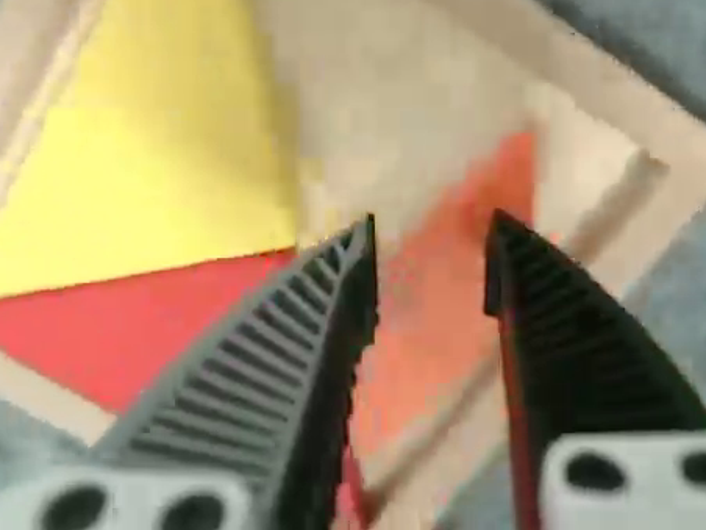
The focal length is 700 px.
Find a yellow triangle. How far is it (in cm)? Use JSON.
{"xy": [160, 166], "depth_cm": 12.7}
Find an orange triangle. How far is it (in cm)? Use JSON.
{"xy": [435, 336], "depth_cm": 13.9}
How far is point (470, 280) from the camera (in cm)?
13.5
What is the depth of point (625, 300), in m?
0.138
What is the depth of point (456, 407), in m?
0.142
